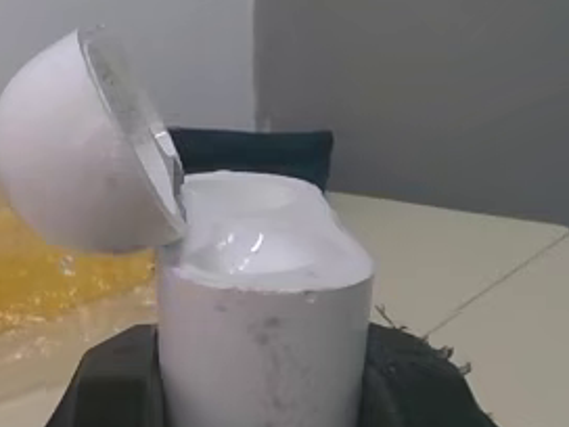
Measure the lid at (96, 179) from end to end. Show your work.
Physical span ≈ 1.9 cm
Edges: (29, 63), (137, 250)
Apparent span = √((137 − 29)² + (250 − 63)²) = 216 px
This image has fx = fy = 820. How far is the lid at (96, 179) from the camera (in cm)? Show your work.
Distance = focal length × physical span ÷ apparent span = 820 × 1.9 ÷ 216 = 7.2 cm
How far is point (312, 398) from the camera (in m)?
0.075
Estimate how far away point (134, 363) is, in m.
0.081
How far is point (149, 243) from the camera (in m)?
0.077
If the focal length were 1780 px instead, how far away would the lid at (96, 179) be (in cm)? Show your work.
Distance = focal length × physical span ÷ apparent span = 1780 × 1.9 ÷ 216 = 15.7 cm
